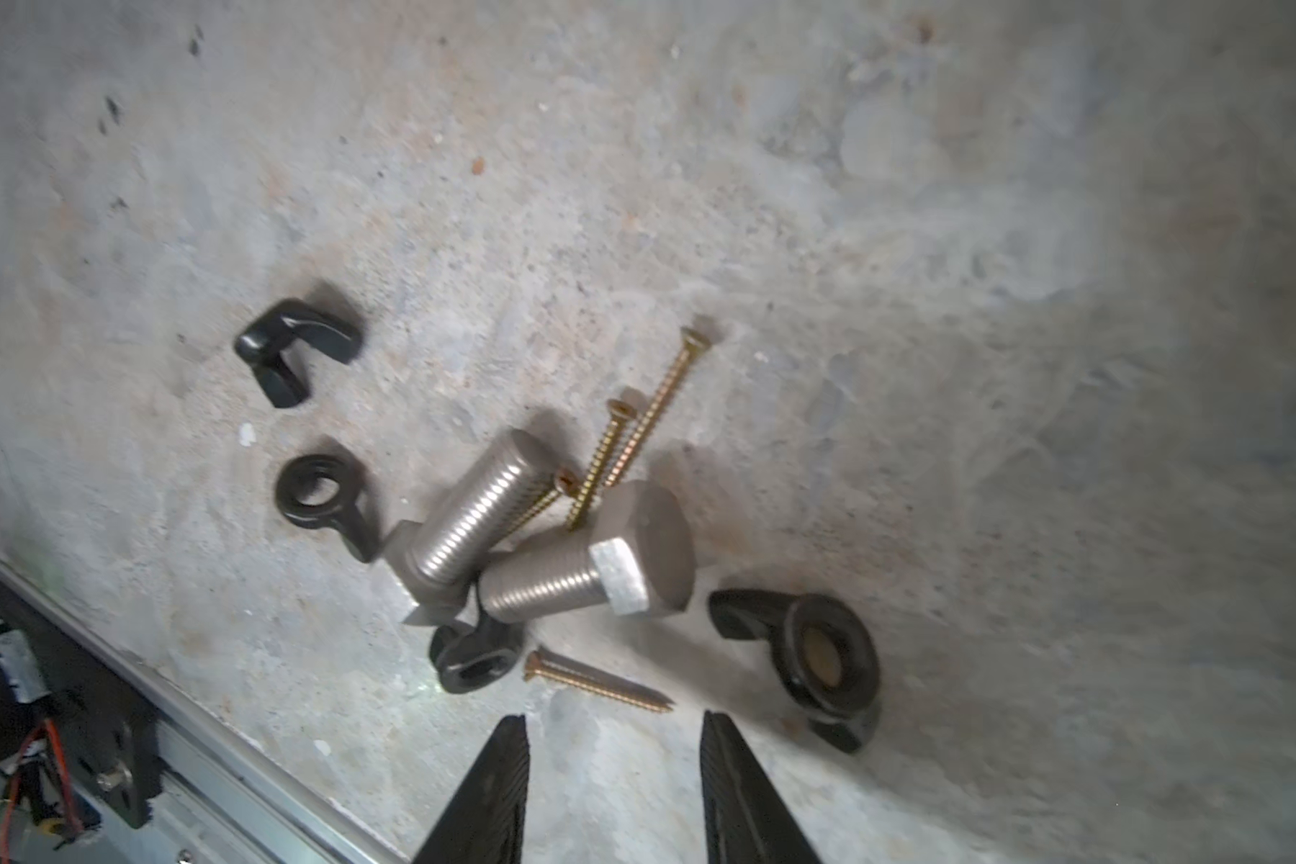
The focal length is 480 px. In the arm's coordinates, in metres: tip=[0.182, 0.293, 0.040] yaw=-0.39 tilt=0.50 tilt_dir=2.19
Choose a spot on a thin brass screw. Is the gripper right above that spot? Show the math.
Thin brass screw: at (600, 692)
Where the gripper would land: (654, 665)
Gap right in the image ≈ -0.014 m
Gap up in the image ≈ -0.009 m
Image right, in the arm's axes = (cos(yaw), sin(yaw)) = (cos(-0.39), sin(-0.39)) = (0.925, -0.380)
Image up, in the arm's axes = (-sin(yaw), cos(yaw)) = (0.380, 0.925)
Move = gap right × image right + gap up × image up = -0.014 × (0.925, -0.380) + (-0.009) × (0.380, 0.925) = (-0.016, -0.003) m
Target = tip + move = (0.182, 0.293) + (-0.016, -0.003) = (0.166, 0.290) m
Length of the move = √((-0.016)² + (-0.003)²) = 0.016 m
Lined up (within 0.02 m)? 0.016 < 0.02, so yes
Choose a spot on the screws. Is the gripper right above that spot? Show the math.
Screws: at (470, 508)
Where the gripper would land: (654, 665)
Gap right in the image ≈ -0.040 m
Gap up in the image ≈ 0.037 m
Image right, in the arm's axes = (cos(yaw), sin(yaw)) = (cos(-0.39), sin(-0.39)) = (0.925, -0.380)
Image up, in the arm's axes = (-sin(yaw), cos(yaw)) = (0.380, 0.925)
Move = gap right × image right + gap up × image up = -0.040 × (0.925, -0.380) + 0.037 × (0.380, 0.925) = (-0.023, 0.049) m
Target = tip + move = (0.182, 0.293) + (-0.023, 0.049) = (0.159, 0.342) m
Length of the move = √((-0.023)² + 0.049²) = 0.054 m
Lined up (within 0.02 m)? 0.054 ≥ 0.02, so no
